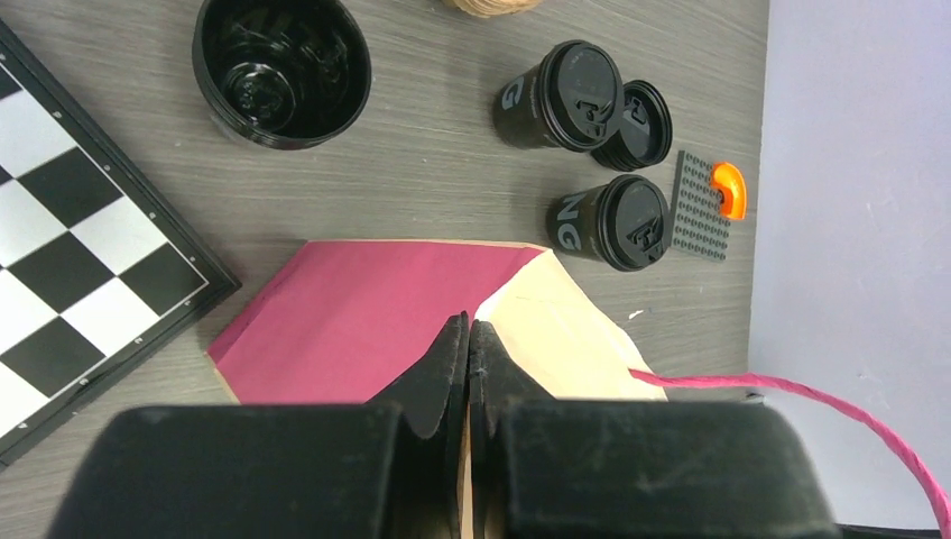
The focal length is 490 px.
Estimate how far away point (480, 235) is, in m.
0.469
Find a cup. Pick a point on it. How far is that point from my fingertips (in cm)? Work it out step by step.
Where the fingertips would meet: pixel (467, 330), depth ≈ 14.9 cm
Cup: pixel (278, 49), depth ≈ 31.6 cm
Forward = object depth - fingertip depth = 31.6 - 14.9 = 16.7 cm
Right of the fingertips ≈ -12.6 cm
Down from the fingertips ≈ -16.4 cm
Distance = √(forward² + right² + down²) = √(16.7² + (-12.6)² + (-16.4)²) = 26.6 cm
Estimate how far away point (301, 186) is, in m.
0.373
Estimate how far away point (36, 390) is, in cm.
27.7
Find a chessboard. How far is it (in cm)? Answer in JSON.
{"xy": [113, 277], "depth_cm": 29.5}
